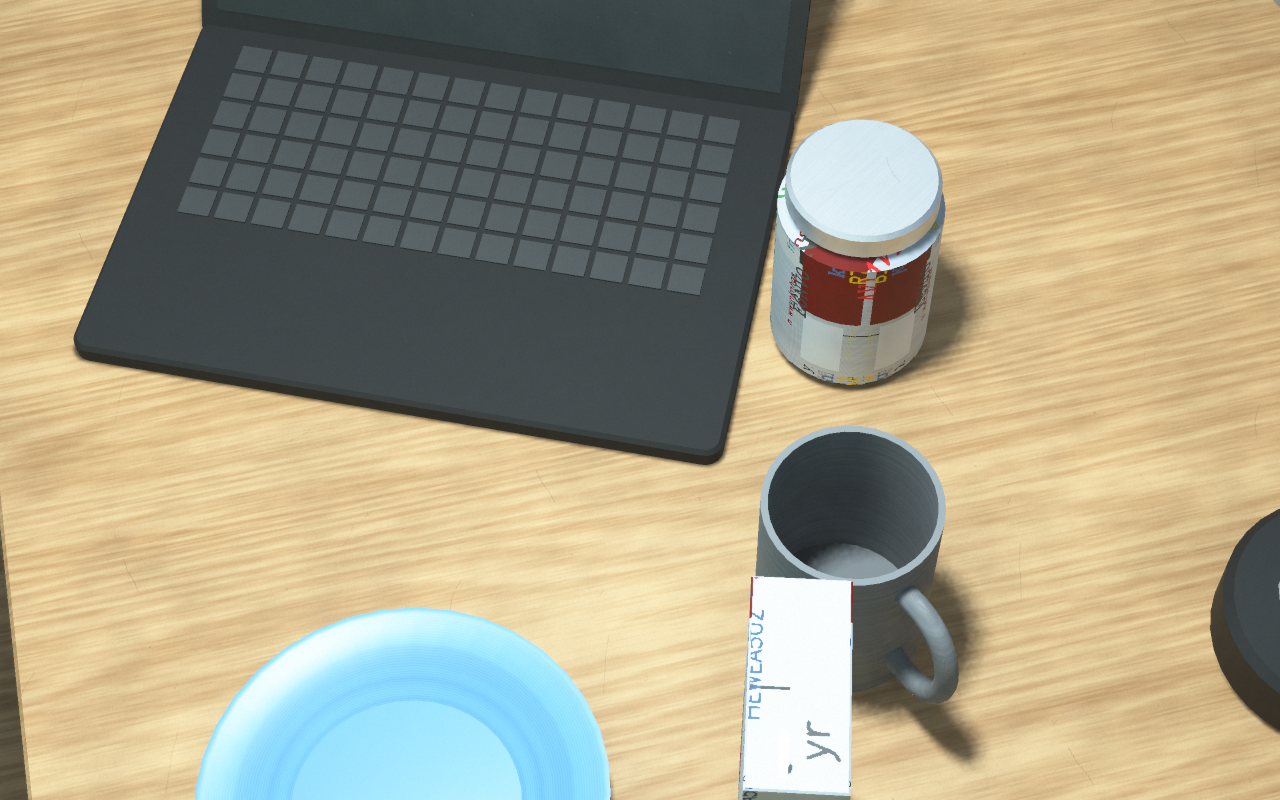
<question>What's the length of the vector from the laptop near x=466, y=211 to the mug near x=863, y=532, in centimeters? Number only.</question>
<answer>26.3</answer>
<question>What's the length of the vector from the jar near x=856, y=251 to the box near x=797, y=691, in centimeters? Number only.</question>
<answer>25.6</answer>
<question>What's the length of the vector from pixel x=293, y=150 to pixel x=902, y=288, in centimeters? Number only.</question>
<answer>32.8</answer>
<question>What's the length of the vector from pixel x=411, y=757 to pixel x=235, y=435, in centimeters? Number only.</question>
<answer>19.0</answer>
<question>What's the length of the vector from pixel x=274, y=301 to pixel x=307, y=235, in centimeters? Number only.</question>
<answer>4.2</answer>
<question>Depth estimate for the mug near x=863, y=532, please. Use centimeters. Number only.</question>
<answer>100.2</answer>
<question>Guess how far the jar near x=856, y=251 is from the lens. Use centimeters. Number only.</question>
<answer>97.7</answer>
